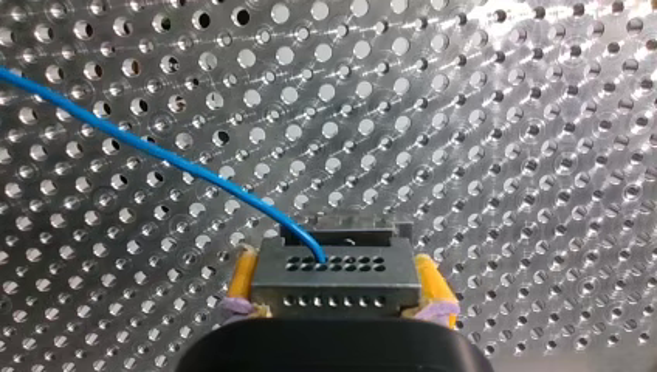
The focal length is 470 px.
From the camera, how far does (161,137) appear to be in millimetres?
255

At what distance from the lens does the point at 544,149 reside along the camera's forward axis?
26.3 cm

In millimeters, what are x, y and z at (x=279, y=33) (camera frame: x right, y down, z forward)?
(-26, -85, 239)

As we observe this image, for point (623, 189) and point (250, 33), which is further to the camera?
point (623, 189)

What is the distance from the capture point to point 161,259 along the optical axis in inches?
10.94

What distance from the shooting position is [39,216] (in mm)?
268

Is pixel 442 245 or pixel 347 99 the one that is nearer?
pixel 347 99

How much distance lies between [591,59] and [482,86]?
0.188 feet

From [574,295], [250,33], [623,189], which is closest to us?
[250,33]

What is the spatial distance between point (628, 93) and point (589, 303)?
128 millimetres

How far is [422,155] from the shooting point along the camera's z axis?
0.26 meters

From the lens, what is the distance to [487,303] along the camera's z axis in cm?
29.0

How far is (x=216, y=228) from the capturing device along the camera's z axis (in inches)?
10.77

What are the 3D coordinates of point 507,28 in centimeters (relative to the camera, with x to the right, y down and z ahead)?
(9.1, -8.7, 24.0)

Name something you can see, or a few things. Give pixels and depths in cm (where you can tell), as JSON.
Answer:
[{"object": "dark grey connector", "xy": [335, 268], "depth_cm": 12.6}, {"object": "blue cable", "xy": [155, 152]}]

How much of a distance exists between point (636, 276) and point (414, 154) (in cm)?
16.0

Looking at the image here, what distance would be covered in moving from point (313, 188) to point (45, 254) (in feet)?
0.54

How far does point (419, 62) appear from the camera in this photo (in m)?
0.25
